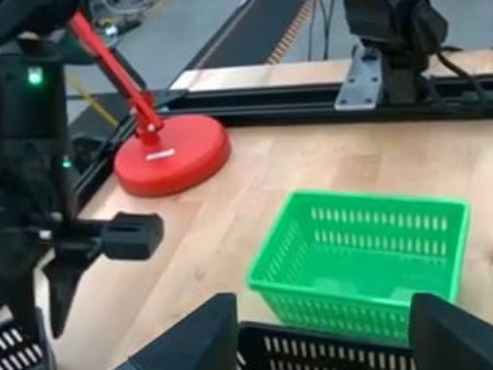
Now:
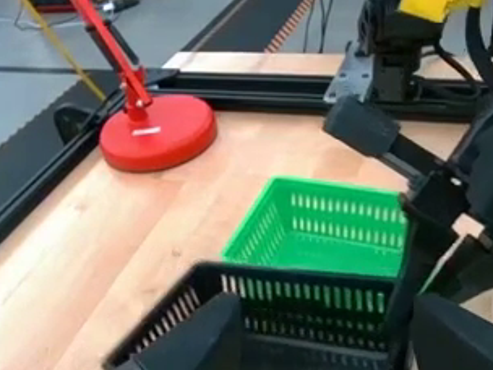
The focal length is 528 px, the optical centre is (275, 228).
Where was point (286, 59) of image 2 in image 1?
[292, 69]
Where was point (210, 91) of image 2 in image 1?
[219, 109]
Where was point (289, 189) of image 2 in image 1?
[308, 202]
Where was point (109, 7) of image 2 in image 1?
[112, 31]
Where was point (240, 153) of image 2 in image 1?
[256, 169]
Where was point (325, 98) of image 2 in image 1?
[335, 105]
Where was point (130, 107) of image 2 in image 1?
[142, 132]
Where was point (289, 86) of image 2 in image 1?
[299, 97]
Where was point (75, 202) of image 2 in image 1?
hidden
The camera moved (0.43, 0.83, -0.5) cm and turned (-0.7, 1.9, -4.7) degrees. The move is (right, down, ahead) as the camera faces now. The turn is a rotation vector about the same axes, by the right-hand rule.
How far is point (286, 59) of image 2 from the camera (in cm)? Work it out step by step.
Match in image 1: (292, 69)
Lens distortion: small
Corrected for the turn = (292, 69) rotated by (0.7, -1.9, 4.7) degrees = (288, 63)
Shift in y = 63 - 59 = 4 px, too small to triangulate
Depth by eye ≈ 80.1 cm
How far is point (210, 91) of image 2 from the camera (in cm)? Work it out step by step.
Match in image 1: (219, 109)
Lens distortion: small
Corrected for the turn = (219, 109) rotated by (0.7, -1.9, 4.7) degrees = (211, 97)
Shift in y = 97 - 91 = 6 px, too small to triangulate
Depth by eye ≈ 74.1 cm
